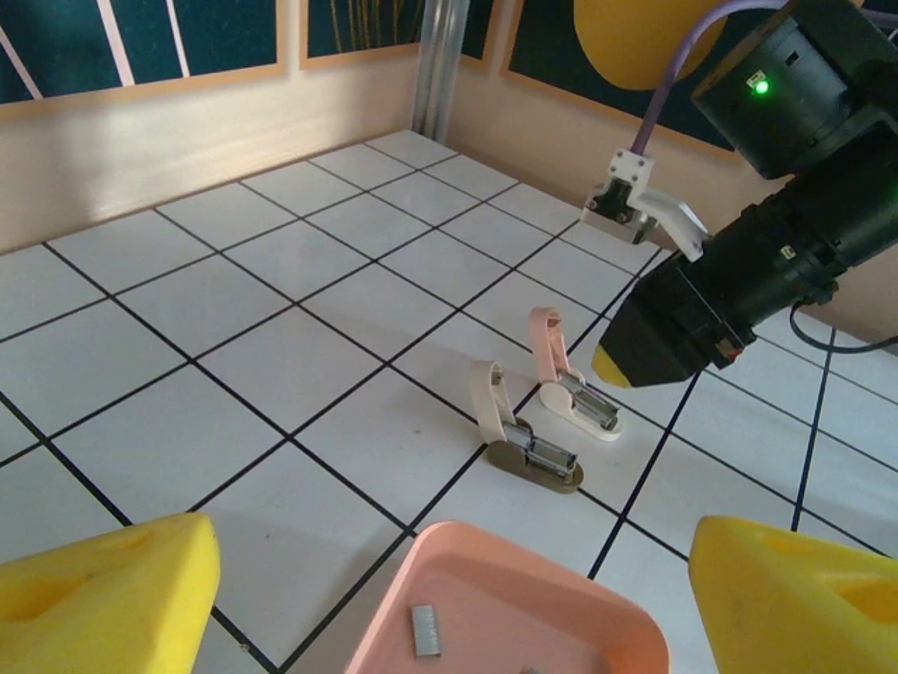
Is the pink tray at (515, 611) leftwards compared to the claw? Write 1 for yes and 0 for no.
0

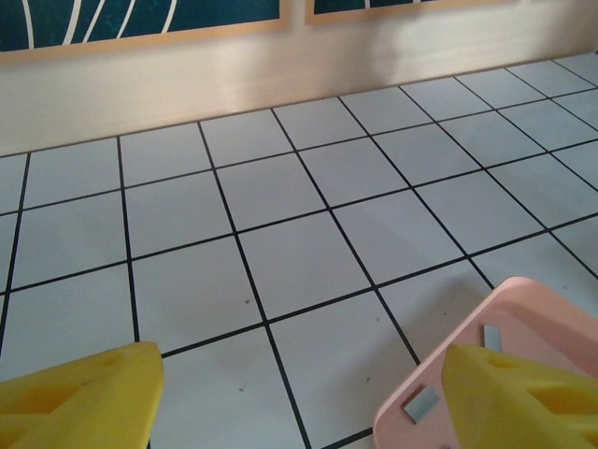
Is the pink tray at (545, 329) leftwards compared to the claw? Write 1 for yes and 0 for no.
0

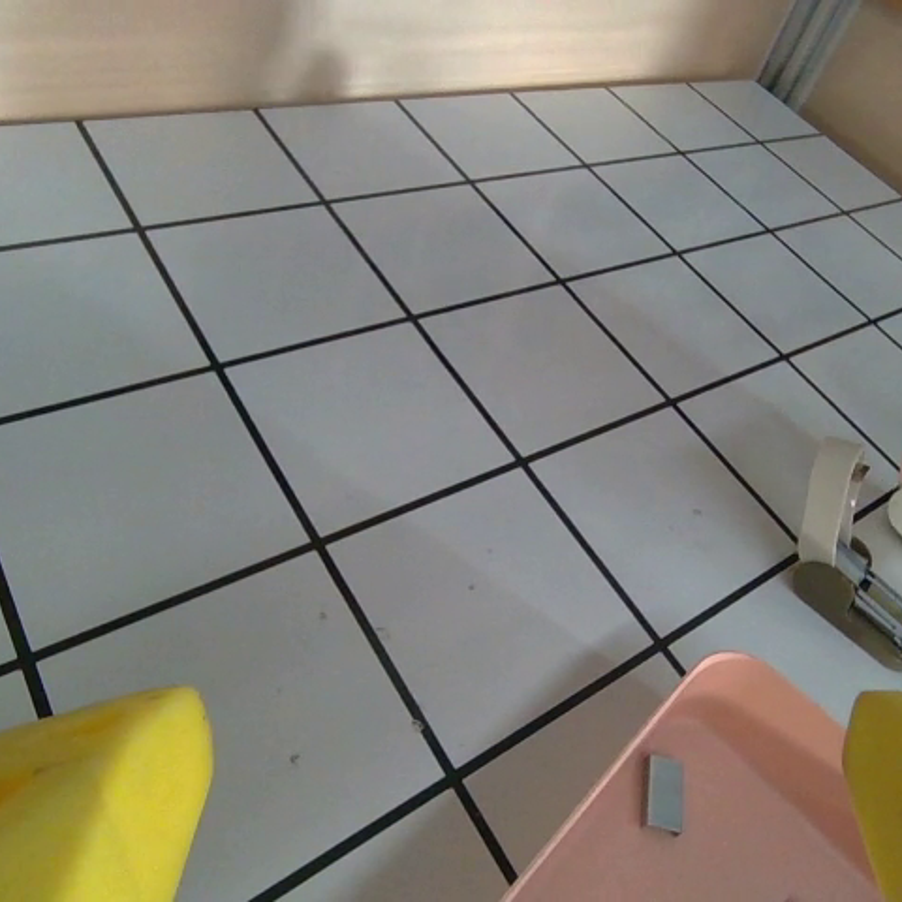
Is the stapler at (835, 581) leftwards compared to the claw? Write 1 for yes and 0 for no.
0

